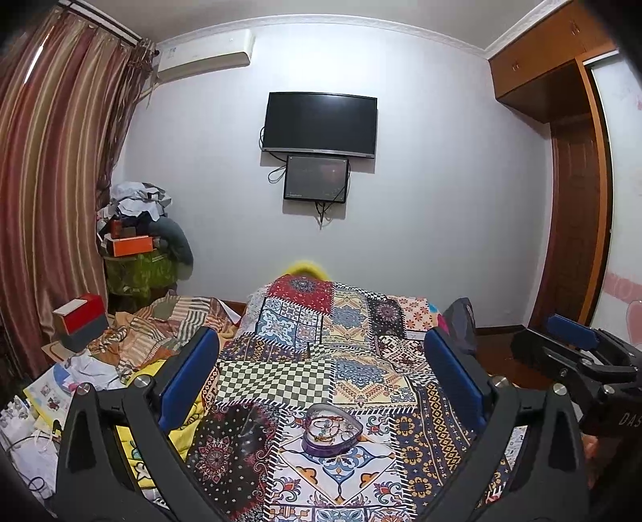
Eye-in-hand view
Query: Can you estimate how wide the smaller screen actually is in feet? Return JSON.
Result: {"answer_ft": 1.3}
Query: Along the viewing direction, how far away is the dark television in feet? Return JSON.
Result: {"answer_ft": 4.8}
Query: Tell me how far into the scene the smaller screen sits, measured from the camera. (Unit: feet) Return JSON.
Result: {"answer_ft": 5.0}
